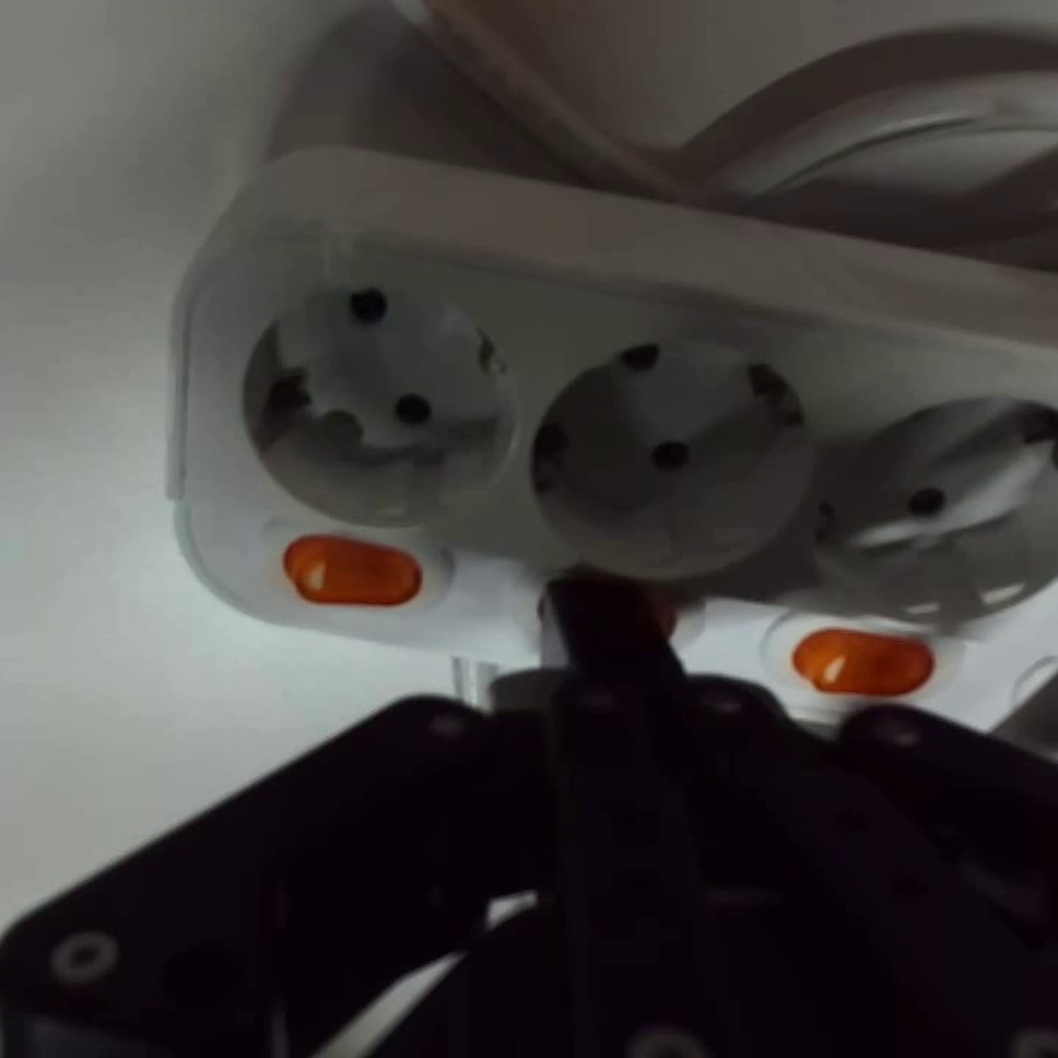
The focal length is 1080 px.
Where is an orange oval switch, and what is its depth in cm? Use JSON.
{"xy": [344, 570], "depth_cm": 16.7}
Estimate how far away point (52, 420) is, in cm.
21.0
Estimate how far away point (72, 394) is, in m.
0.208
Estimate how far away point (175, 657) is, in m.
0.231
